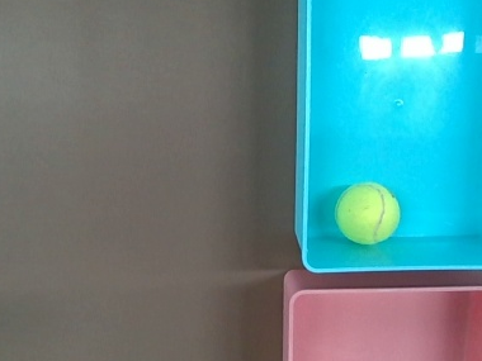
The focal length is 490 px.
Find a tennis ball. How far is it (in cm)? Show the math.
Pixel: (367, 212)
Edges: (335, 213), (398, 213)
Size in the image = 398 - 335 = 63 px
Real size: about 6.4 cm
Distance = focal length * real size / size in the image = 490 * 6.4 / 63 = 49.8 cm
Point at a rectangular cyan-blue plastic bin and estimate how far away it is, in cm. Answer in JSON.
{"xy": [440, 13], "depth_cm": 52.1}
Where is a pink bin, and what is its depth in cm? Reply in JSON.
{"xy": [431, 360], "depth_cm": 58.5}
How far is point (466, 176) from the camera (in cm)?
55.1
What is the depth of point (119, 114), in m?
0.537
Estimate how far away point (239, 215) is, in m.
0.556
